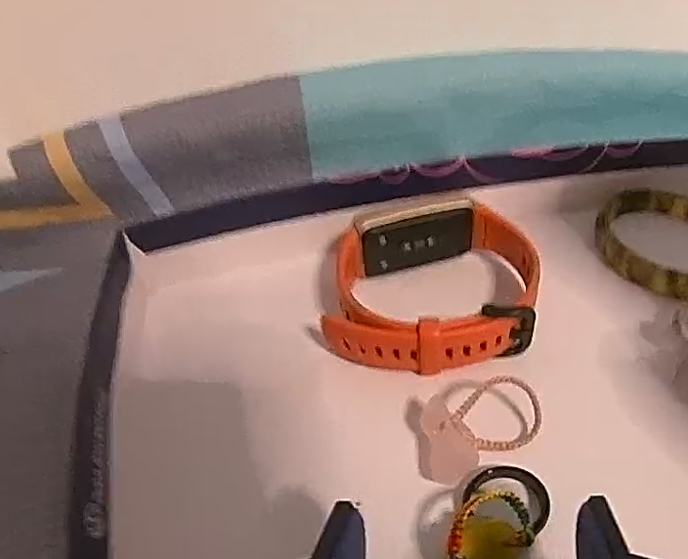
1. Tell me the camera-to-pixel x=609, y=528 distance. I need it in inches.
Roughly 3.7 inches.
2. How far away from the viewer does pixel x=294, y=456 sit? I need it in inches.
Roughly 6.3 inches.
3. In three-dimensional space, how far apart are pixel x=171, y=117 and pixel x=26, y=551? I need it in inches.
Roughly 7.4 inches.
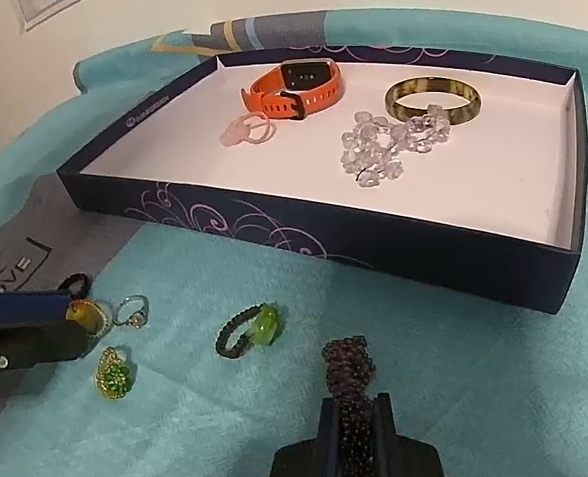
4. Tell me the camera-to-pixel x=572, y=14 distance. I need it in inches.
Roughly 10.1 inches.
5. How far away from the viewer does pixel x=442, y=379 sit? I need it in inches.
Roughly 4.9 inches.
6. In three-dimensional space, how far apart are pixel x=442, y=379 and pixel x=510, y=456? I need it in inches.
Roughly 1.3 inches.
